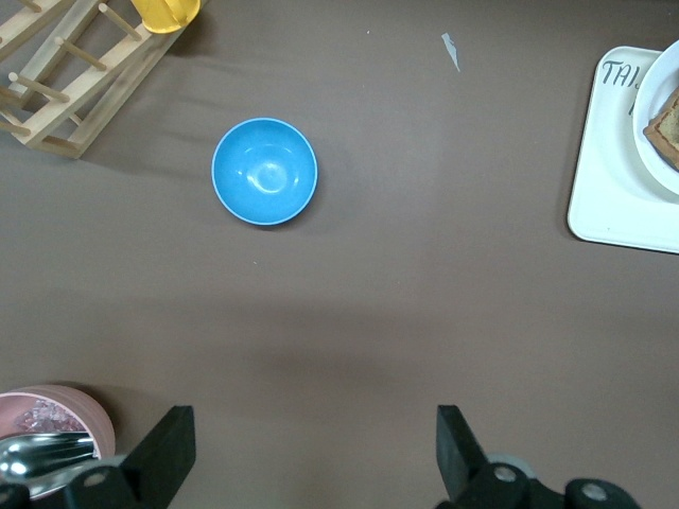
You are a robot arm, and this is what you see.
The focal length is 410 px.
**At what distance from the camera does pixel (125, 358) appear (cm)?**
60.0 cm

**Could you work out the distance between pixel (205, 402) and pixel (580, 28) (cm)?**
75.2 cm

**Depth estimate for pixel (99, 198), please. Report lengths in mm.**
576 mm

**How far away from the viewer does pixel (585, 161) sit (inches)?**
22.7 in

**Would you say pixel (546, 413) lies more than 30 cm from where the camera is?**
yep

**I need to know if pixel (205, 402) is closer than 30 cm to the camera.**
nope

